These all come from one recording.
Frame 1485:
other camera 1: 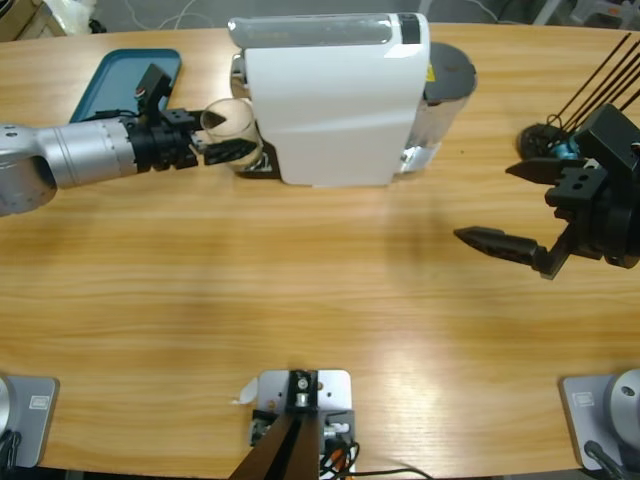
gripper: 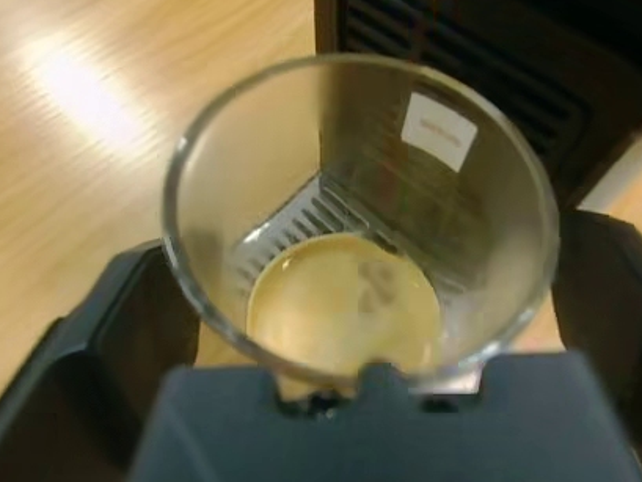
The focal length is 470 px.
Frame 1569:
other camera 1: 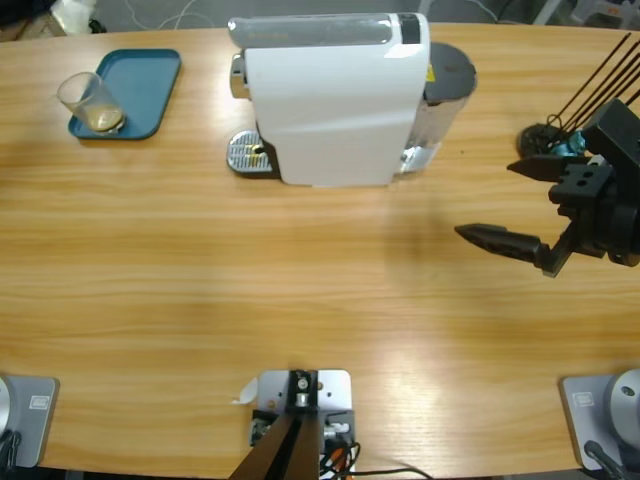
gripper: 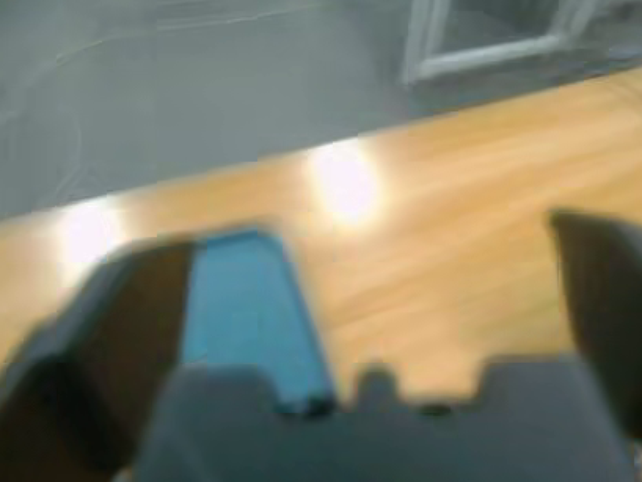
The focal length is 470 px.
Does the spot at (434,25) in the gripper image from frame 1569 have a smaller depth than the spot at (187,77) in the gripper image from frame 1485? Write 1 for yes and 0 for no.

0

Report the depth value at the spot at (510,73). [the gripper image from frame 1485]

roughly 9.9 centimetres

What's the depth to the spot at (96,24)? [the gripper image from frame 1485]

roughly 26.3 centimetres

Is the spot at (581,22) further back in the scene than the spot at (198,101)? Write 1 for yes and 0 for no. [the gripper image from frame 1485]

0

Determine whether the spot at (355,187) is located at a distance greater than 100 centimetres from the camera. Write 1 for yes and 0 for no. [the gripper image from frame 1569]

0

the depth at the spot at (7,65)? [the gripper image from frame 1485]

roughly 24.4 centimetres

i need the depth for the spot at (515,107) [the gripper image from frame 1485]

roughly 10.4 centimetres

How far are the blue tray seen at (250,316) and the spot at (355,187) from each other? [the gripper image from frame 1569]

roughly 17.1 centimetres

